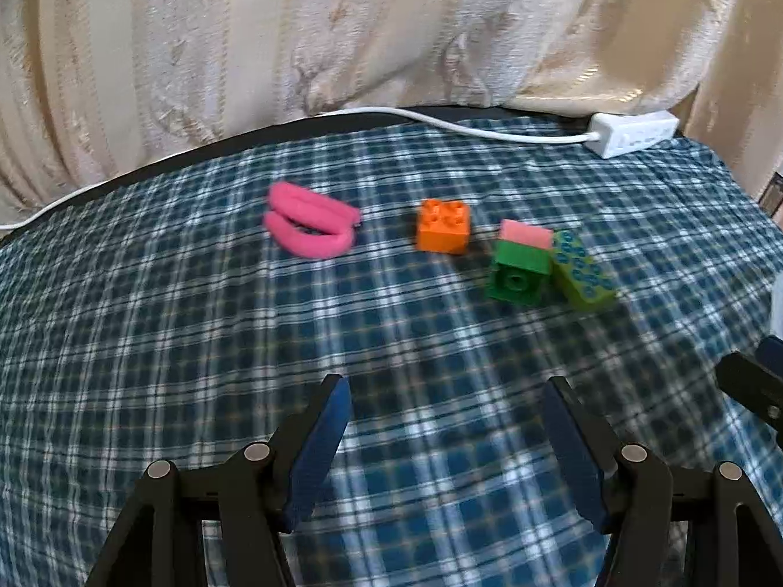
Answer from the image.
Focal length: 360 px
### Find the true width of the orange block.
0.032 meters

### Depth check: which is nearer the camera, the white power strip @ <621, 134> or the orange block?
the orange block

